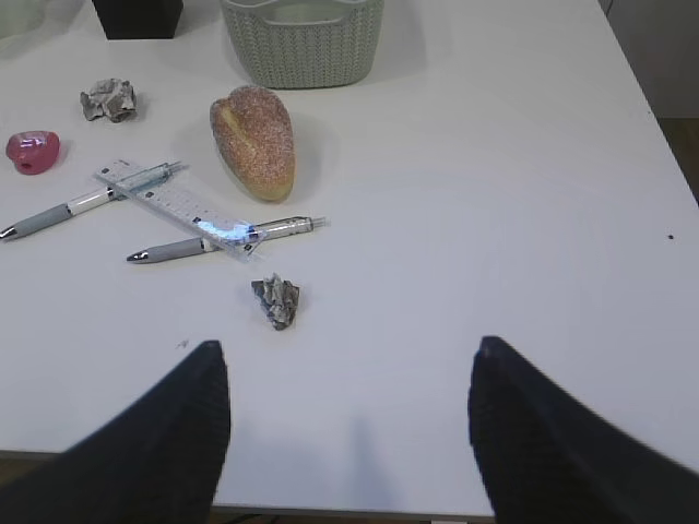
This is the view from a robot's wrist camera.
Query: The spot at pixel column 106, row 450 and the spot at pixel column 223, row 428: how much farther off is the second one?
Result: 3.5 centimeters
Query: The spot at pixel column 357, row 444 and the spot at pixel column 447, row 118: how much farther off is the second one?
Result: 18.2 centimeters
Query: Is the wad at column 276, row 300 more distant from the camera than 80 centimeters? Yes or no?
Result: No
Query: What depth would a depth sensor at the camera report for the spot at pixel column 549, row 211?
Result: 42.9 centimeters
